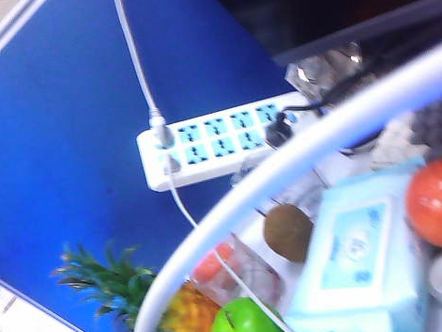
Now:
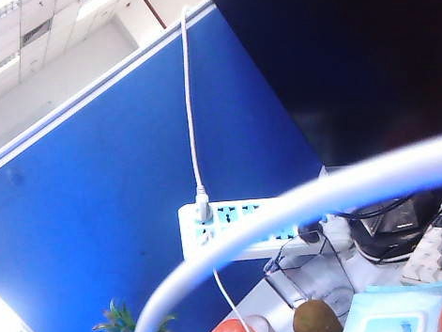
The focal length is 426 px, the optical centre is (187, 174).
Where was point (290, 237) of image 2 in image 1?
[258, 145]
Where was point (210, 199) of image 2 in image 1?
[167, 121]
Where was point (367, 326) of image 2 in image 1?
[335, 222]
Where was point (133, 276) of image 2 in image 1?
[105, 214]
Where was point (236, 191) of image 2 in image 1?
[199, 107]
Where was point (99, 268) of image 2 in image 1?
[66, 213]
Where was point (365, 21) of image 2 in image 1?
out of view
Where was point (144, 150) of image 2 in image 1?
[88, 81]
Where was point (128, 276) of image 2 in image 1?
[99, 215]
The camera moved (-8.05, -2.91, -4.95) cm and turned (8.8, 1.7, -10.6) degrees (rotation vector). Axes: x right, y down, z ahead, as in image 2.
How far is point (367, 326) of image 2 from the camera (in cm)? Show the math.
Same point in image 1: (335, 222)
Lens distortion: small
With the camera's turn undone = (335, 222) rotated by (-8.8, -1.7, 10.6) degrees = (308, 315)
Shift in x = 308 - 367 = -59 px
Pixels from centre = 308 - 187 = 121 px
Depth = (focal length × move right - pixels from centre × move ahead) / shift = (426 × (-8.05) - 121 × (-4.95)) / (-59) = (-3429.3 - (-598.95)) / (-59) = -2830.35 / (-59) = 48.0 cm
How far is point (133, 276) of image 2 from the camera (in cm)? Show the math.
Same point in image 1: (105, 214)
Lens distortion: small
With the camera's turn undone = (105, 214) rotated by (-8.8, -1.7, 10.6) degrees = (77, 264)
Shift in x = 77 - 133 = -56 px
Pixels from centre = 77 - 187 = -110 px
Depth = (focal length × move right - pixels from centre × move ahead) / shift = (426 × (-8.05) - (-110) × (-4.95)) / (-56) = (-3429.3 - 544.5) / (-56) = -3973.8 / (-56) = 71.0 cm
